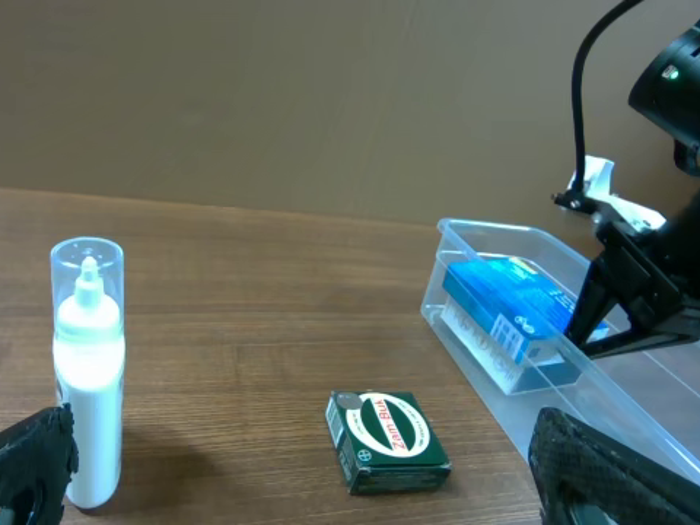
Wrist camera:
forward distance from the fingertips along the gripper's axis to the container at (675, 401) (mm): 203
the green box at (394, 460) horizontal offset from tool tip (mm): right: 53
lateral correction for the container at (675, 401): right
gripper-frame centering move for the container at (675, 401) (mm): right: 281, down: 178
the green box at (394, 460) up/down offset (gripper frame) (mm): down: 158
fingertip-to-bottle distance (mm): 138
